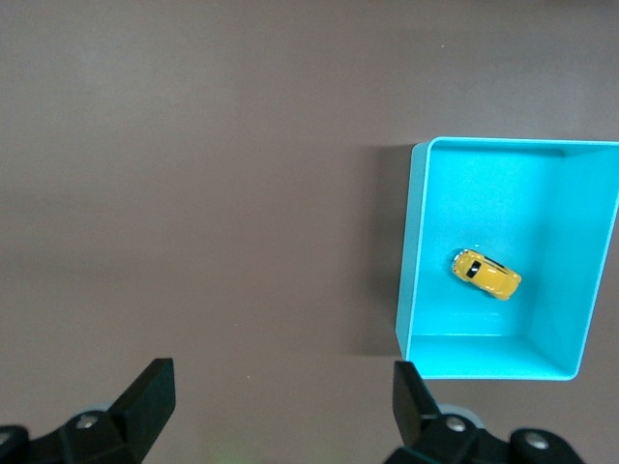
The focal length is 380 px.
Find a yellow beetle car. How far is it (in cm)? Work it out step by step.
Pixel: (471, 266)
Edge pixels: (454, 257), (515, 289)
Apparent size = sqrt((515 - 454)^2 + (289 - 257)^2) = 69 px
Actual size: about 10.0 cm
Distance from the camera = focal length * actual size / apparent size = 380 * 10.0 / 69 = 55.1 cm
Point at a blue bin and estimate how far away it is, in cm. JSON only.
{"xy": [529, 203], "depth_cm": 55.0}
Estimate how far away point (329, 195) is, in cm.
54.5
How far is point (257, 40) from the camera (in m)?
0.493
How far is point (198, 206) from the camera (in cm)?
54.7
